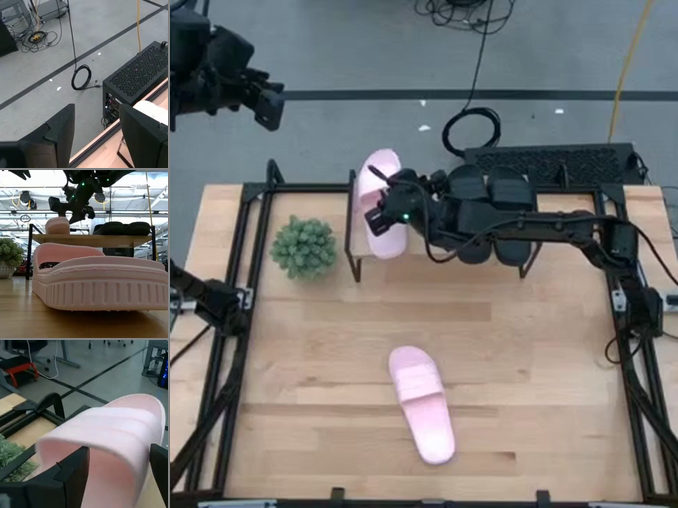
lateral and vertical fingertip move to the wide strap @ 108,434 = left 0.008 metres; up 0.013 metres
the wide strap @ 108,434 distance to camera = 0.105 metres
